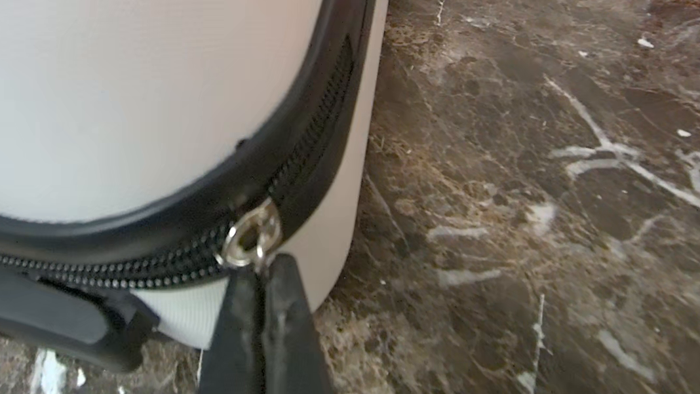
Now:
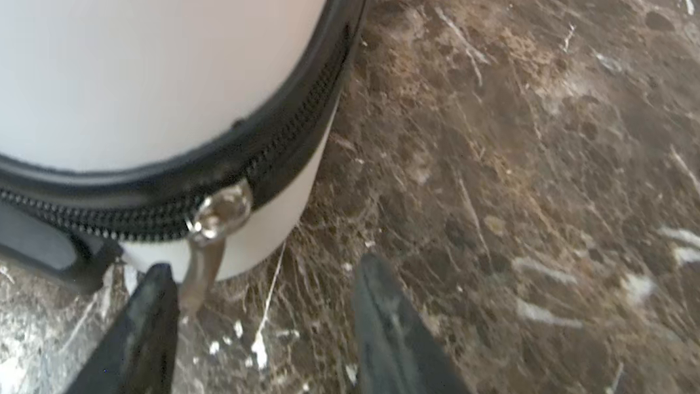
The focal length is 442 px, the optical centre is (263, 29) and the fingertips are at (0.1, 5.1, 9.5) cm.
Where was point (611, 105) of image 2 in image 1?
[487, 59]
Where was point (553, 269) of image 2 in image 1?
[465, 228]
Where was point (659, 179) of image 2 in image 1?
[540, 108]
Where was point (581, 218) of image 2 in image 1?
[480, 170]
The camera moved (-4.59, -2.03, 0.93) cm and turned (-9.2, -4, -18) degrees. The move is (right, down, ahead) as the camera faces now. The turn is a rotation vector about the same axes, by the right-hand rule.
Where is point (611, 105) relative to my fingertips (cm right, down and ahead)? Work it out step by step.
In image 1: (487, 59)
Lens distortion: small
Corrected for the turn = (487, 59) rotated by (9.2, 4, 18) degrees = (514, 63)
Shift in x = 514 - 611 = -97 px
Pixels from centre = 514 - 263 = 251 px
Depth = (focal length * move right - pixels from centre * move ahead) / shift = (442 * (-4.59) - 251 * 0.93) / (-97) = (-2028.78 - 233.43) / (-97) = -2262.21 / (-97) = 23.3 cm
Right of the camera ~ 18.4 cm
Down from the camera ~ 3.8 cm
From the fingertips = (right, down, depth) - fingertips = (18.4, 3.8, 23.3) - (0.1, 5.1, 9.5) = (18.3, -1.3, 13.8) cm
Would the fingertips close on that exact spot? no
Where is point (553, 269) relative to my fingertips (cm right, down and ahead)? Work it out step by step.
In image 1: (465, 228)
Lens distortion: small
Corrected for the turn = (465, 228) rotated by (9.2, 4, 18) degrees = (429, 207)
Shift in x = 429 - 553 = -124 px
Pixels from centre = 429 - 263 = 166 px
Depth = (focal length * move right - pixels from centre * move ahead) / shift = (442 * (-4.59) - 166 * 0.93) / (-124) = (-2028.78 - 154.38) / (-124) = -2183.16 / (-124) = 17.6 cm
Right of the camera ~ 11.6 cm
Down from the camera ~ 9.0 cm
From the fingertips = (right, down, depth) - fingertips = (11.6, 9.0, 17.6) - (0.1, 5.1, 9.5) = (11.5, 3.9, 8.1) cm
Would the fingertips close on that exact spot? no
